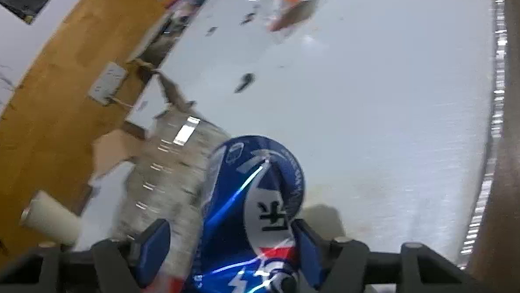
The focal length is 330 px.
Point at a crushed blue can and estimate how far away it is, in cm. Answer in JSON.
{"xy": [245, 264], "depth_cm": 11.4}
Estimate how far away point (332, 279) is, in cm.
7.2
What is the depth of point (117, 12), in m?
1.24
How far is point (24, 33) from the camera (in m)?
1.05
